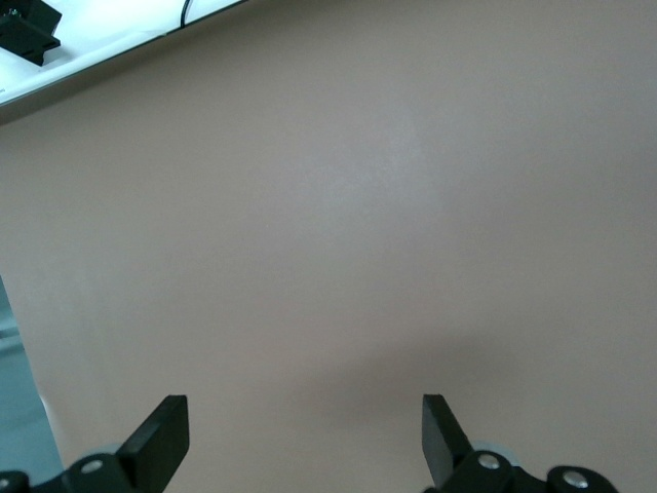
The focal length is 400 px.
What distance is pixel (361, 383) from the camera at? Use centimeters.
63.9 centimeters

What's the depth of pixel (317, 236) in this frame? Use centimeters.
64.0 centimeters

Is pixel (175, 16) less than 34 centimeters from the camera?
no

Now find how far pixel (317, 236) is from pixel (115, 413). Use centimeters.
48.1 centimeters

